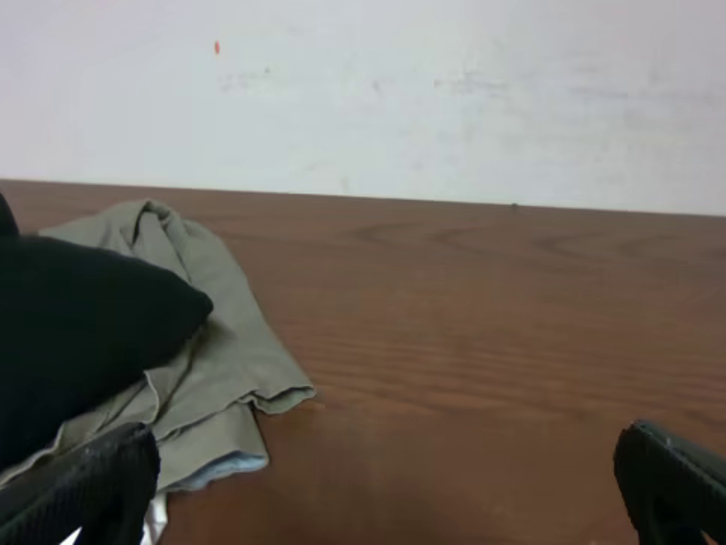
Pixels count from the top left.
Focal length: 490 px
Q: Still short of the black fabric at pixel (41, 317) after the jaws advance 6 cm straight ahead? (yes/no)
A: Yes
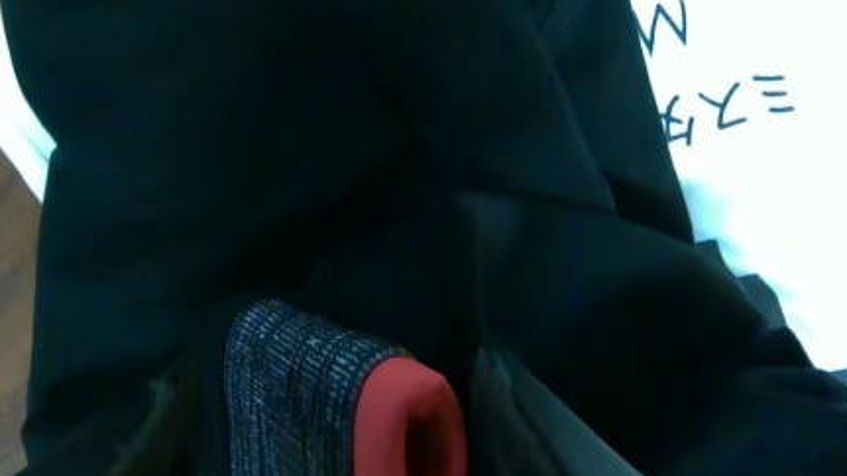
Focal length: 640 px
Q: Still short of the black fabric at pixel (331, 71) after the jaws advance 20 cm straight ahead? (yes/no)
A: No
